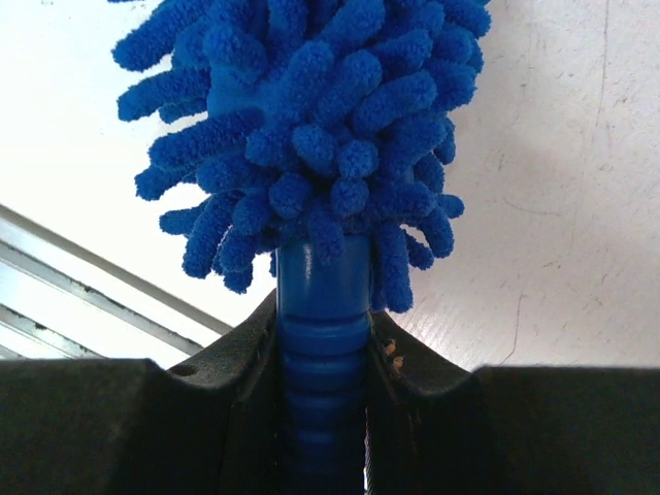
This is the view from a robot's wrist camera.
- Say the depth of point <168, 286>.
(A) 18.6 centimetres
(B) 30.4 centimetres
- (A)
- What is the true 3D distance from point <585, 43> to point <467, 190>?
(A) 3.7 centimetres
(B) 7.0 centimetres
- (B)
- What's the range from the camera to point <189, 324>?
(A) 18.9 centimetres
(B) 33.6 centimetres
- (A)
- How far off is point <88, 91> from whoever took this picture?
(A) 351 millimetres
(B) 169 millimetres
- (B)
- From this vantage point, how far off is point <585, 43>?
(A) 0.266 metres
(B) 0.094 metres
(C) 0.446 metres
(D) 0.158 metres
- (D)
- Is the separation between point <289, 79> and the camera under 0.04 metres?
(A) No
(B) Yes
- (A)
